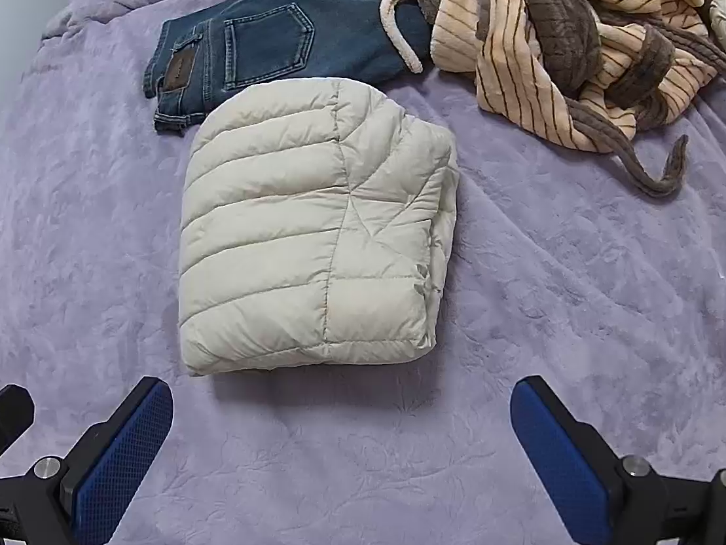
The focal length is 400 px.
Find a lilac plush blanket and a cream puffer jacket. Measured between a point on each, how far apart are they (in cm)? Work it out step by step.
Lilac plush blanket: at (316, 515), depth ≈ 28.3 cm
Cream puffer jacket: at (319, 196), depth ≈ 33.7 cm
Offset in the image plane ≈ 26.2 cm
Depth offset = 33.7 − 28.3 = 5.4 cm
Total distance = √(offset in the image plane² + depth offset²) = √(26.2² + 5.4²) = 26.8 cm
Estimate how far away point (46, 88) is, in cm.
72.0
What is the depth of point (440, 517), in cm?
26.7
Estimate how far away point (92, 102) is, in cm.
62.5
